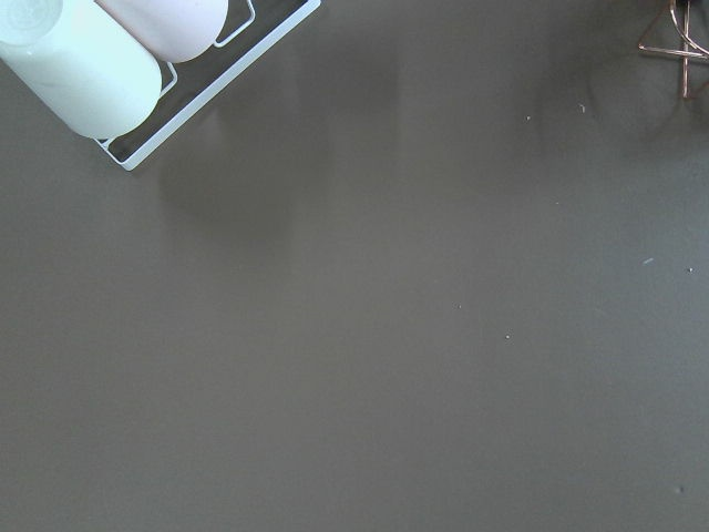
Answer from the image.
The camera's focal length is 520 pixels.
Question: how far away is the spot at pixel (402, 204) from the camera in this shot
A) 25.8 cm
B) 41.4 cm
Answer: B

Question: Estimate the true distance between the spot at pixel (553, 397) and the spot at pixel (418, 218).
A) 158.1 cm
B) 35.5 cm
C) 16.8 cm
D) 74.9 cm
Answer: C

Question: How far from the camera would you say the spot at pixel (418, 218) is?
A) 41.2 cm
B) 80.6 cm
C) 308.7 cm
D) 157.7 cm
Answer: A

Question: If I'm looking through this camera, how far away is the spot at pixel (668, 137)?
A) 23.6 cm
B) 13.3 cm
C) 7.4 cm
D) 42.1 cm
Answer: D

